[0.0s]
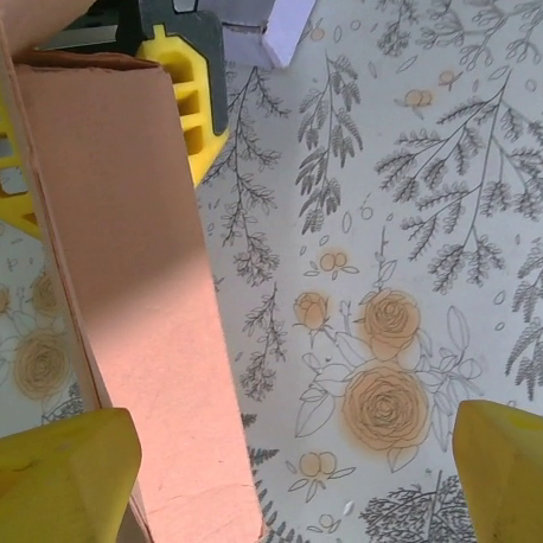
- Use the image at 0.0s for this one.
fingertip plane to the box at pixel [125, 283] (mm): 37
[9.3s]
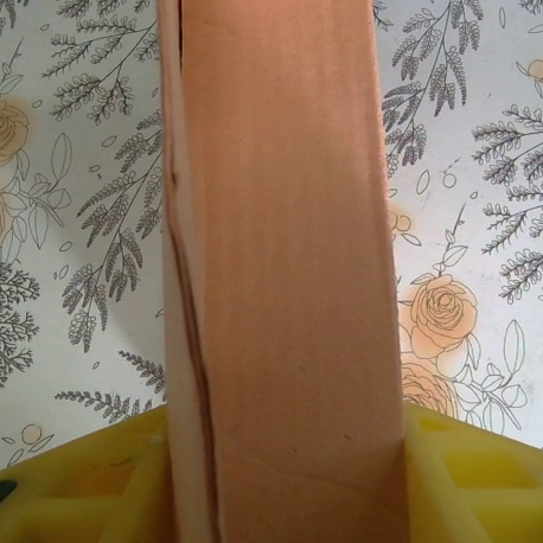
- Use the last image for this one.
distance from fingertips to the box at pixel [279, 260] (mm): 39
